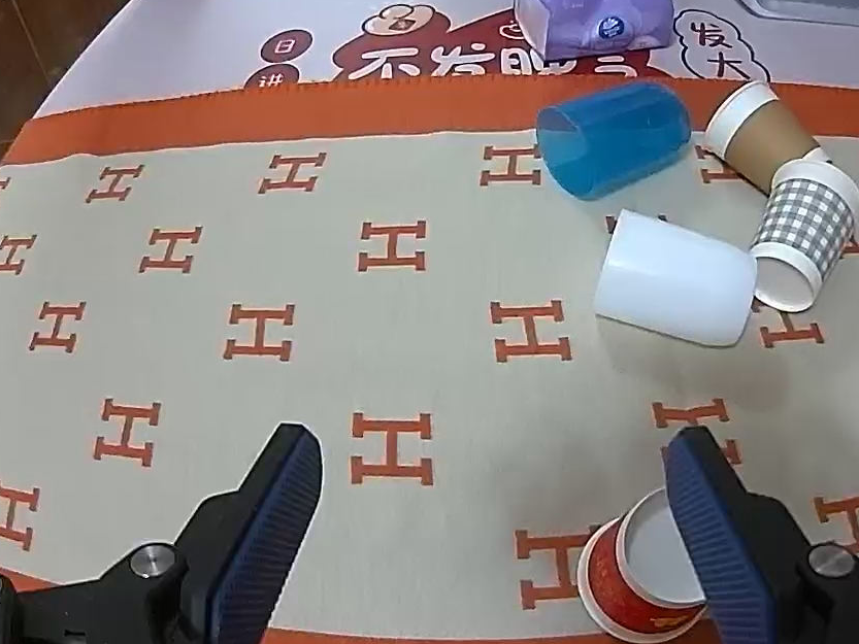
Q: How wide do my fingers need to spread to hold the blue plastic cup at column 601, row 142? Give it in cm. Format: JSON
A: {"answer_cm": 7.1}
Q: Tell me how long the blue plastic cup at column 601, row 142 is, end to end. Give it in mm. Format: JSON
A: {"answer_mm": 118}
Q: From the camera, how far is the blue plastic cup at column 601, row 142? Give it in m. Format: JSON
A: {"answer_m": 0.438}
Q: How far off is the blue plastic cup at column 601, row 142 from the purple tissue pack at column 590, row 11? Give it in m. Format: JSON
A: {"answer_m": 0.202}
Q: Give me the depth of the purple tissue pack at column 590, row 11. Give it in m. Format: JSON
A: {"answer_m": 0.567}
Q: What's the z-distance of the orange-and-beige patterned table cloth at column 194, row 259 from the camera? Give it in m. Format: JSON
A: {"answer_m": 0.439}
